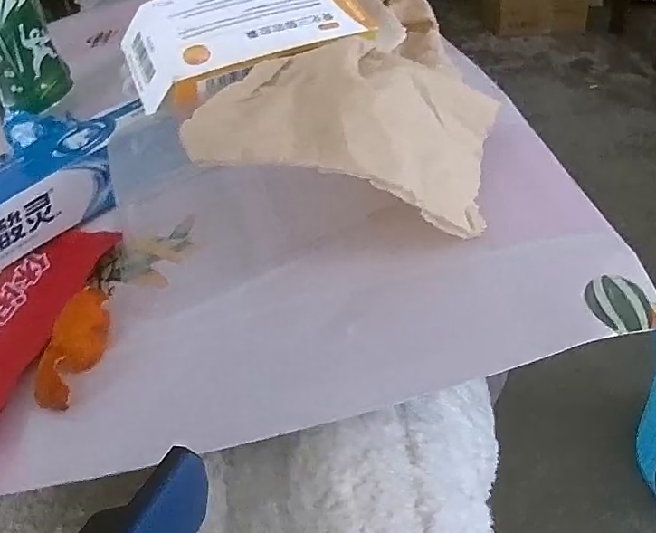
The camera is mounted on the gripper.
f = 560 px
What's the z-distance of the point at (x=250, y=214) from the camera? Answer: 10.5 inches.
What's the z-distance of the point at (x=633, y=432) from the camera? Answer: 24.7 inches.
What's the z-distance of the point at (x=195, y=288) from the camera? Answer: 9.4 inches.
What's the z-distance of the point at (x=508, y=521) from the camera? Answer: 23.1 inches.
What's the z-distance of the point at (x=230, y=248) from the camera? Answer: 9.9 inches.
